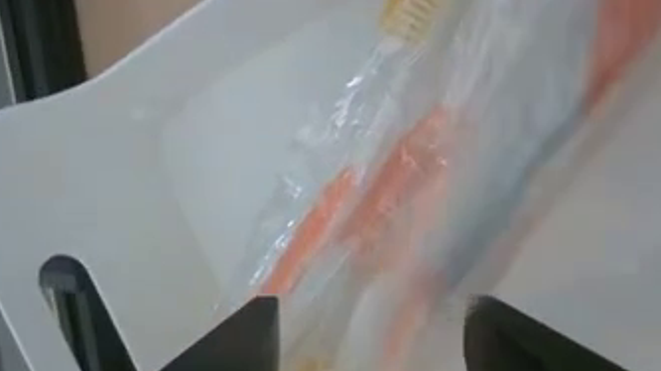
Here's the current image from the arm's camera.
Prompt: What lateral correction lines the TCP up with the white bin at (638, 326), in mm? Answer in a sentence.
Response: The side-to-side move that centers the gripper on the white bin at (638, 326) is 79 millimetres right.

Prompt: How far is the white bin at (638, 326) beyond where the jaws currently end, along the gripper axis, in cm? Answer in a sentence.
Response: In the gripper's forward direction, the gap from the tips to the white bin at (638, 326) measures 6.3 centimetres.

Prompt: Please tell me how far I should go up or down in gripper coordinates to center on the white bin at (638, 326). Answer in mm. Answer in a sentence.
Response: The TCP, moving up or down in gripper coordinates to center on the white bin at (638, 326), needs to go 37 millimetres down.

